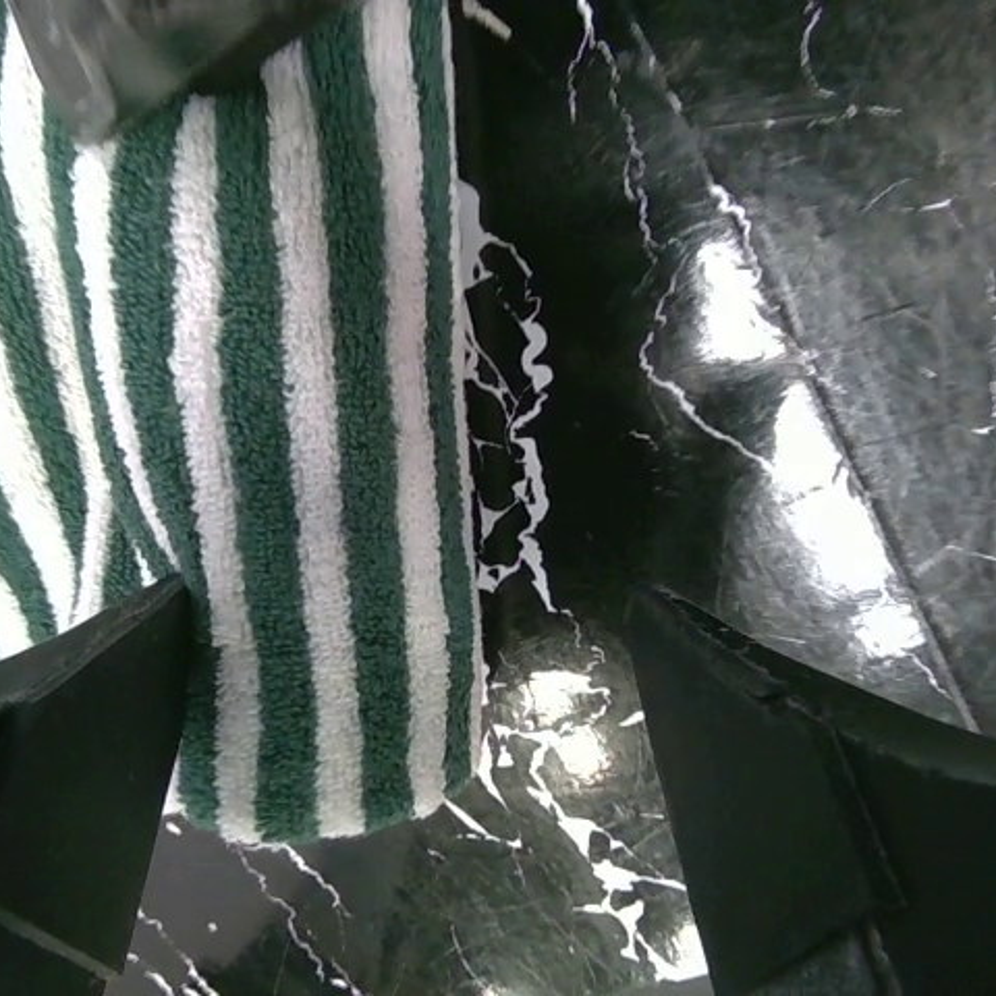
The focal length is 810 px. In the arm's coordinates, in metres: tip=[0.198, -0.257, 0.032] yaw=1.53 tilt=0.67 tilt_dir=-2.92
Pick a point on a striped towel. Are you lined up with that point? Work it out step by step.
Striped towel: at (113, 368)
Where the gripper would land if lowered vertically: (415, 610)
Gap right in the picture ~ -0.050 m
Gap up in the picture ~ 0.043 m
Picture right, in the arm's axes = (cos(yaw), sin(yaw)) = (cos(1.53), sin(1.53)) = (0.041, 0.999)
Picture up, in the arm's axes = (-sin(yaw), cos(yaw)) = (-0.999, 0.041)
Move = gap right * picture right + gap up * picture up = -0.050 * (0.041, 0.999) + 0.043 * (-0.999, 0.041) = (-0.045, -0.048) m
Goal = tip + move = (0.198, -0.257) + (-0.045, -0.048) = (0.153, -0.305) m
Length of the move = sqrt((-0.045)**2 + (-0.048)**2) = 0.066 m
Lined up (within 0.02 m)? 0.066 >= 0.02, so no
